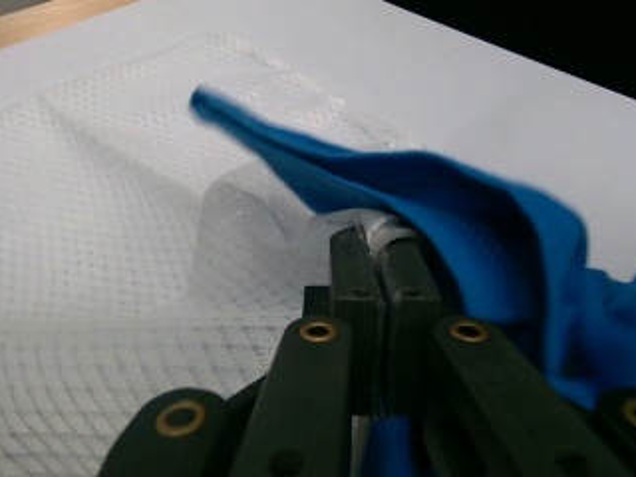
- how far away is the spot at [336, 241] from the spot at [436, 46]
Answer in inches. Tell me briefly.
- Roughly 11.8 inches.
- Which is the closer of the two, the spot at [336, 241] or the spot at [245, 273]? Tell me briefly.
- It's the spot at [336, 241].
- What's the spatial distance between the spot at [245, 273] and the spot at [58, 195]? Answer in inches. Tell me briefly.
- Somewhere around 4.7 inches.
